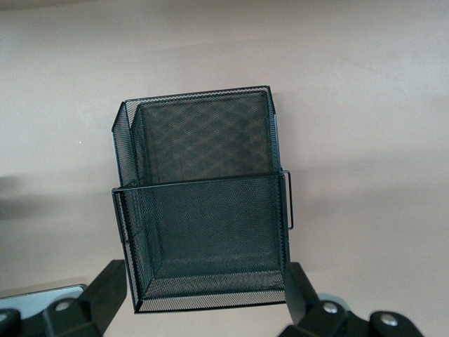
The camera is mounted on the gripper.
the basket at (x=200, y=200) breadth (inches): 10
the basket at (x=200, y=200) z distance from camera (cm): 54
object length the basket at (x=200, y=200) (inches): 14
